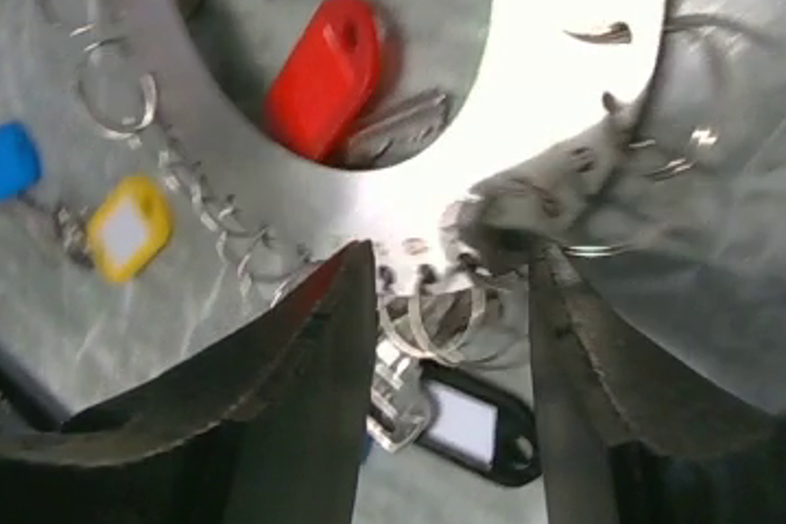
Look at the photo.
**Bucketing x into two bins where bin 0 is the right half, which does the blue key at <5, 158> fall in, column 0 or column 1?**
Column 1.

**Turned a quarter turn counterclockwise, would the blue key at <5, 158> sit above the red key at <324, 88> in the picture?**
No.

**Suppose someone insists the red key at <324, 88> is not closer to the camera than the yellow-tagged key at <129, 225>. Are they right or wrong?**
Wrong.

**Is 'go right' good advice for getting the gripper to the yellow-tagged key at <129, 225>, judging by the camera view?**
No.

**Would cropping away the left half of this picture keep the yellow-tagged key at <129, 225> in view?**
No.

